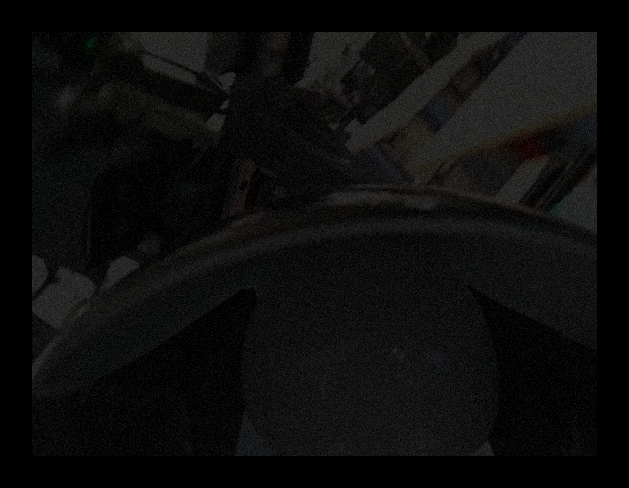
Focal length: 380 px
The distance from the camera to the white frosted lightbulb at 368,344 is 7.6 centimeters.
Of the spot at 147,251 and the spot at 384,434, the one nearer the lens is the spot at 384,434.
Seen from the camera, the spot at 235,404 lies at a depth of 8.3 centimeters.
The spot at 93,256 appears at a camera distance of 13.0 centimeters.
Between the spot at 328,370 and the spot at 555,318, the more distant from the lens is the spot at 555,318.
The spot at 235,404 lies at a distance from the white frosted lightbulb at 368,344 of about 3.2 centimeters.
